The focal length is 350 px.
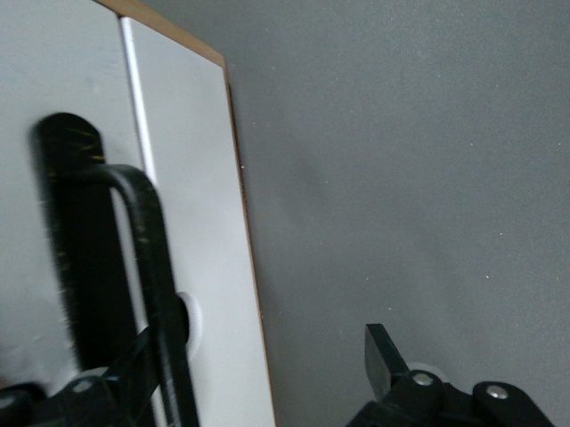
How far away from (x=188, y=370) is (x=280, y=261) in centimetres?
15.5

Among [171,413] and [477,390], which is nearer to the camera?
[477,390]

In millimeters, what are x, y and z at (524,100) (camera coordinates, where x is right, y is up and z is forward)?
(152, 76, 220)

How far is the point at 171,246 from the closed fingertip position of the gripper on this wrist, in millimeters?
72

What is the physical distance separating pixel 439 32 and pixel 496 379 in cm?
25.0

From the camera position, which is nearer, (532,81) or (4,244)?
(4,244)

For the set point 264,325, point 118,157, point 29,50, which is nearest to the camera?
point 29,50

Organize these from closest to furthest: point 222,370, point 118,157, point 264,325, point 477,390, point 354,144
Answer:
1. point 477,390
2. point 118,157
3. point 222,370
4. point 354,144
5. point 264,325

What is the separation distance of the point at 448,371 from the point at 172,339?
224mm

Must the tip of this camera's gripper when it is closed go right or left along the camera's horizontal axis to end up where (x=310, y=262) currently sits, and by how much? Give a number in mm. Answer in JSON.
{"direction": "right", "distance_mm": 29}

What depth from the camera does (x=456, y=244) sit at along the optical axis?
0.246 m

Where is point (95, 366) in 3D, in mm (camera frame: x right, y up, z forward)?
(-74, -57, 131)

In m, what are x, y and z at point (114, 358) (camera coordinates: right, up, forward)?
(-0.070, -0.057, 0.139)

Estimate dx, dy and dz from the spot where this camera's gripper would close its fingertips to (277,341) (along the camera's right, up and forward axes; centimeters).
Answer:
(0.1, -4.5, 13.4)

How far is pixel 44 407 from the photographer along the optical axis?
0.102 metres

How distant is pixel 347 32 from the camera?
0.244 m

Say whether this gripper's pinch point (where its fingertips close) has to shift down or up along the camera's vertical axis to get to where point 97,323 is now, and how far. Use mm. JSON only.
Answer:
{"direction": "up", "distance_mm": 21}

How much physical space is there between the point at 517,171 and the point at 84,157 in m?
0.250

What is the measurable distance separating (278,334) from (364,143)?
17.3 centimetres

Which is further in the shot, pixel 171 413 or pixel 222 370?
pixel 222 370

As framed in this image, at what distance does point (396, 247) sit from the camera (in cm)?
25.8

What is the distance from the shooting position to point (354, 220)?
26.4 centimetres

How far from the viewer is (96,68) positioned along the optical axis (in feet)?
0.480

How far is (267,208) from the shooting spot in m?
0.281

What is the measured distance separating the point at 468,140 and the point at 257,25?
6.90 inches

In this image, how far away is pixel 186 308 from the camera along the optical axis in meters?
0.194

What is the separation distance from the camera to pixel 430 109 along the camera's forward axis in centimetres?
23.7
